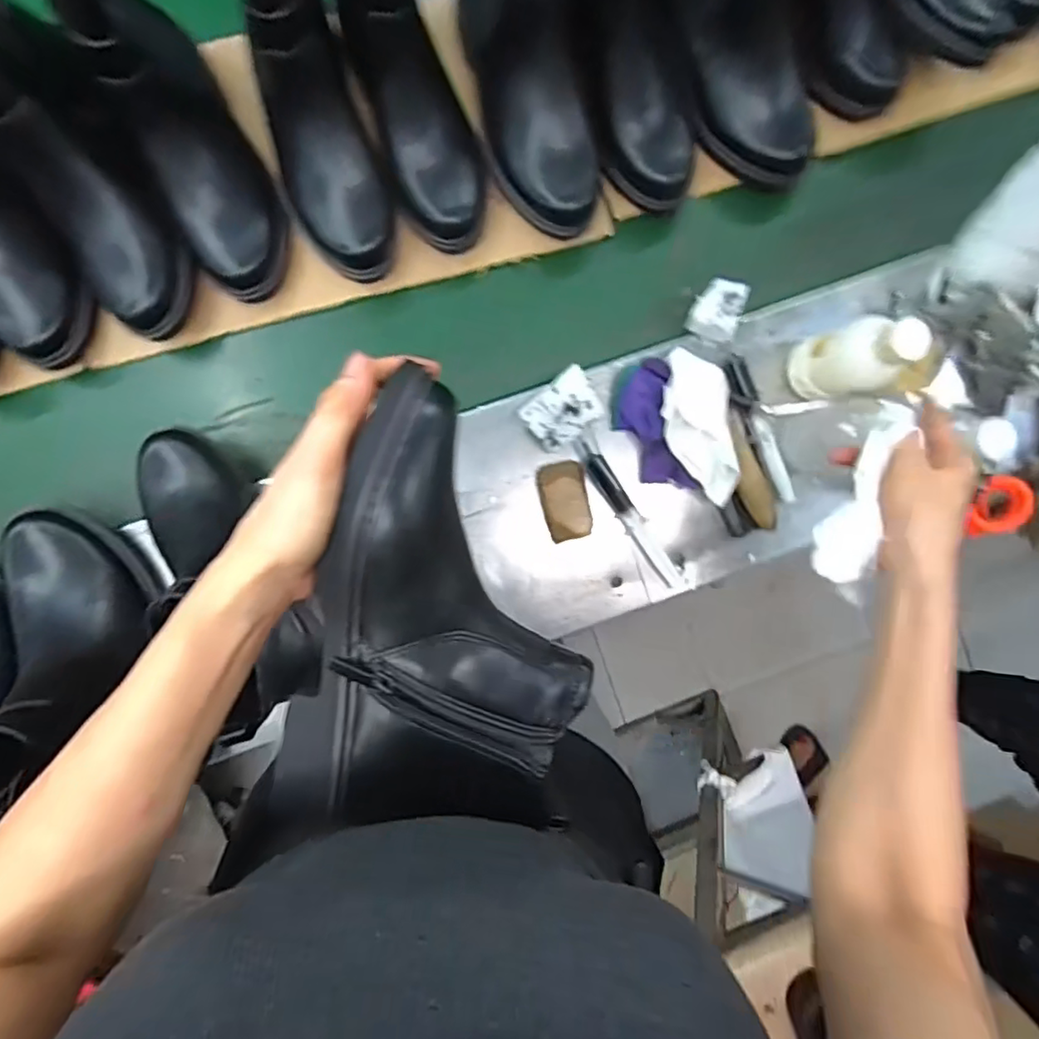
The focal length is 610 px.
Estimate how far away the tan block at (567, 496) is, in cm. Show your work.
Edge pixels: (556, 461), (575, 539)
Physical size ≈ 7.4 cm
Size in pixels = √((575 - 556)² + (539 - 461)²) = 80 px
Depth = focal length · physical size / size in pixels = 610 · 7.4 / 80 = 56.4 cm
